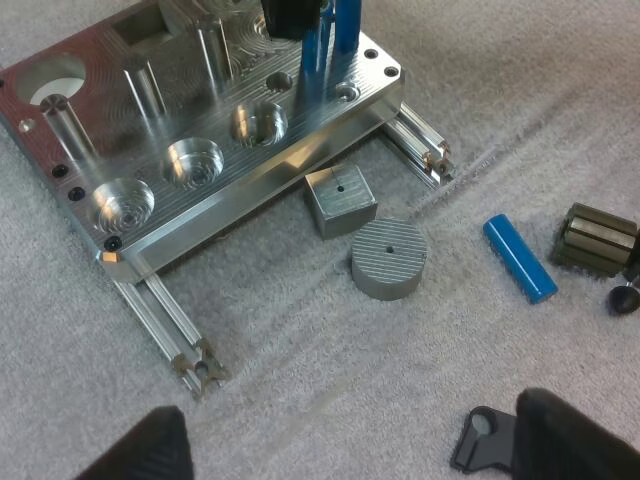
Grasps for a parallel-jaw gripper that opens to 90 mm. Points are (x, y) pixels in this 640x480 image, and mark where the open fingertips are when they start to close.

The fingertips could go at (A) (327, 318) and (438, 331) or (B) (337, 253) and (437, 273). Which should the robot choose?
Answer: B

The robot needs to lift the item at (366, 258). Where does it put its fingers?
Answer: [[335, 256], [438, 274]]

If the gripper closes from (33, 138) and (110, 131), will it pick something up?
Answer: Yes

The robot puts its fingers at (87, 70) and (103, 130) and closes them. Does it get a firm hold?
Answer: No

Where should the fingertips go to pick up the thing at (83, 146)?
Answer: [[41, 142], [103, 128]]

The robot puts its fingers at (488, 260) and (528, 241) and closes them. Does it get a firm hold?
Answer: Yes

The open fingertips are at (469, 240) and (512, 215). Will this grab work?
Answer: Yes

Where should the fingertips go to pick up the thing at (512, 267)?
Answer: [[479, 212], [558, 314]]

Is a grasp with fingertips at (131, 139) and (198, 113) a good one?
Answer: No

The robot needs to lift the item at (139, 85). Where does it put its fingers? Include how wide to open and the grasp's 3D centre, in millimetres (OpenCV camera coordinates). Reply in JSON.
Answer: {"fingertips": [[118, 104], [176, 86]], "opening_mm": 39, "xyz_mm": [-122, -102, 404]}

